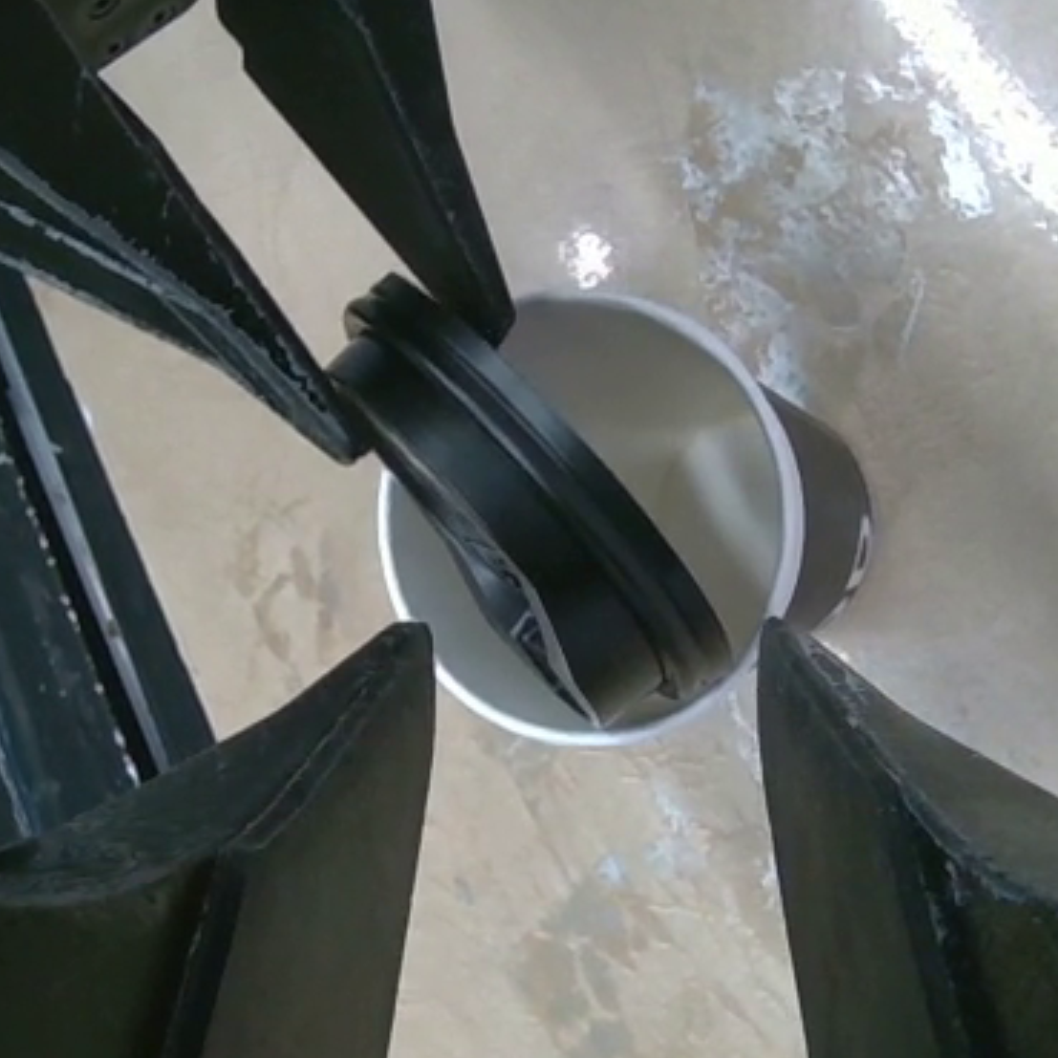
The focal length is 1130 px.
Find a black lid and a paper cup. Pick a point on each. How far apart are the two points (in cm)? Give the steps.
Black lid: pixel (569, 566), depth ≈ 16.3 cm
Paper cup: pixel (792, 520), depth ≈ 19.7 cm
Offset across the image ≈ 3.8 cm
Depth offset = 19.7 − 16.3 = 3.4 cm
Total distance = √(offset across the image² + depth offset²) = √(3.8² + 3.4²) = 5.1 cm
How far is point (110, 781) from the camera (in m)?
0.427
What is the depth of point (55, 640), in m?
0.445
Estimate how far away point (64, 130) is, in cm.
13.8
